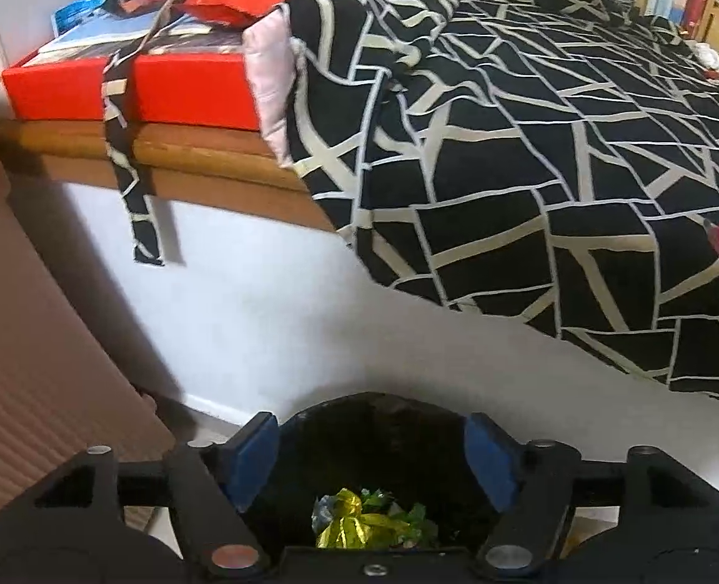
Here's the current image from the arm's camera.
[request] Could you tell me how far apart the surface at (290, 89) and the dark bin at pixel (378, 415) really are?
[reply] 33.0 centimeters
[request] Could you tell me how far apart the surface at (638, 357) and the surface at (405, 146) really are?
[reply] 22.2 centimeters
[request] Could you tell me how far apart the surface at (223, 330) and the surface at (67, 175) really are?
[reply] 25.5 centimeters
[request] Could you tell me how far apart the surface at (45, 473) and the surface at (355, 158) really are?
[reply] 46.1 centimeters
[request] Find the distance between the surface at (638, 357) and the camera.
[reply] 29.5 centimeters
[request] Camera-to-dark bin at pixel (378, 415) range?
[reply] 46.3 centimeters
